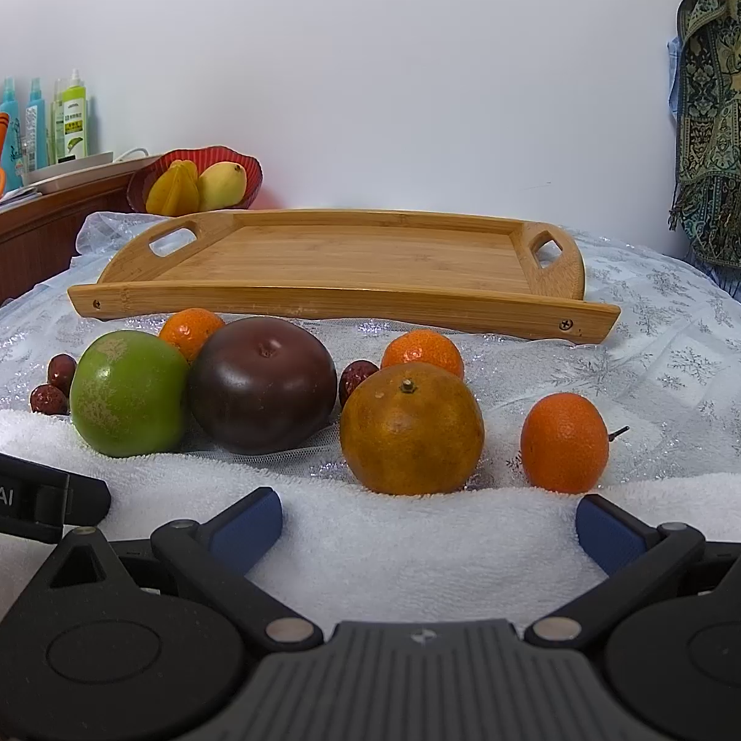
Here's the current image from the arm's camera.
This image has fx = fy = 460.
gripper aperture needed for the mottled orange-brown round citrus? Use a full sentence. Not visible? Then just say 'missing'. The mottled orange-brown round citrus has a width of 52 millimetres.
